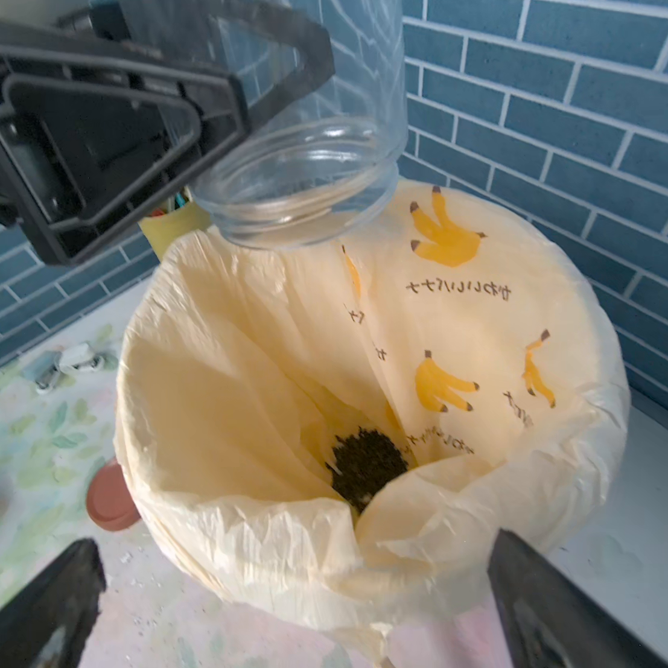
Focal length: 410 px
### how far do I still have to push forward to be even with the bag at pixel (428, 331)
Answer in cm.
23.7

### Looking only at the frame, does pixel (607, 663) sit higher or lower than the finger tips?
lower

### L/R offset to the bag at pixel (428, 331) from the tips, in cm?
right 11.8

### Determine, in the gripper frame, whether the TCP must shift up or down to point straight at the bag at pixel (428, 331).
down

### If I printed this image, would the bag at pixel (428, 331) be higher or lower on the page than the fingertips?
higher

